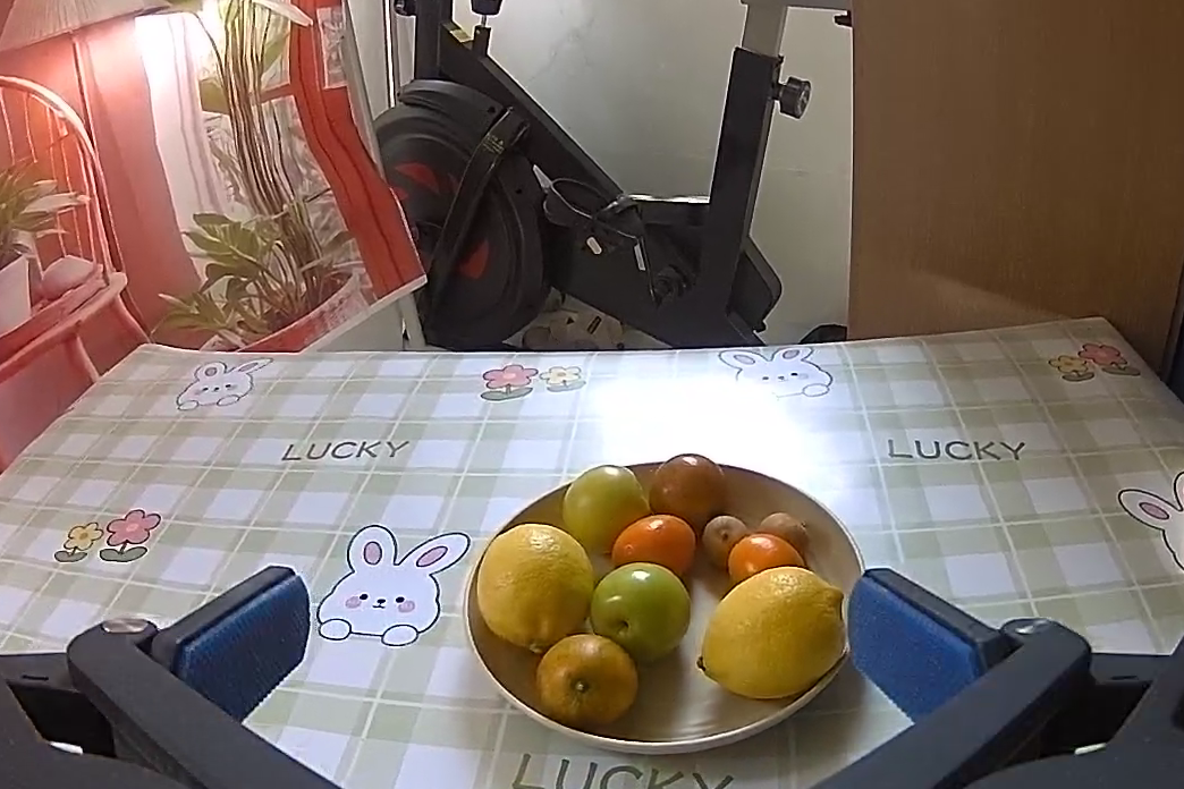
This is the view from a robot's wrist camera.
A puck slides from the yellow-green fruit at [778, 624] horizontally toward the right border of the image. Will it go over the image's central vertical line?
No
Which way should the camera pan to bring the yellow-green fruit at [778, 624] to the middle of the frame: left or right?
Right
